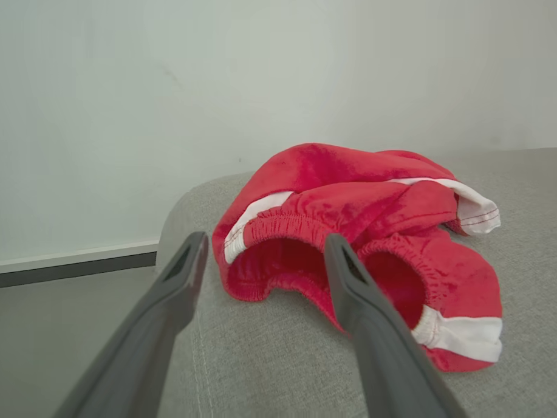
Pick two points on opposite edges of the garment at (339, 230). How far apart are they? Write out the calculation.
Physical size: about 18.0 cm
Endpoints: (238, 195), (498, 285)
Apparent size = sqrt((498 - 238)^2 + (285 - 195)^2) = 275 px
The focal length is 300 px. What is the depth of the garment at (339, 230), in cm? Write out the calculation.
Distance from the camera = focal length * physical size / apparent size = 300 * 18.0 / 275 = 19.6 cm
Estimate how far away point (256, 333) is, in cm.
20.1
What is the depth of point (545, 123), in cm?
83.5
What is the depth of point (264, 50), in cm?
52.7
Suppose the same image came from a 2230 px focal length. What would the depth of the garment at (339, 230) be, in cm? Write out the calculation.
Distance from the camera = focal length * physical size / apparent size = 2230 * 18.0 / 275 = 146.0 cm
